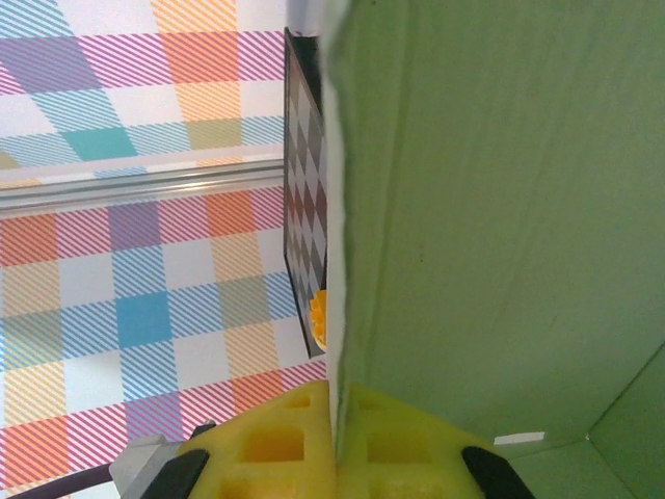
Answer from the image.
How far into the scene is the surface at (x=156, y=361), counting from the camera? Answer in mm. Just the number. 698
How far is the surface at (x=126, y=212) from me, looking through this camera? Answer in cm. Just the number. 75.6
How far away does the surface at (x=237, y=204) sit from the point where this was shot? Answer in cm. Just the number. 79.7
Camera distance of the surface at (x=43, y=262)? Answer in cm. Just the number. 70.8
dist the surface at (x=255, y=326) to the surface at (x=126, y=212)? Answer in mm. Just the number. 321
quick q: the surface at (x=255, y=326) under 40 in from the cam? Yes.
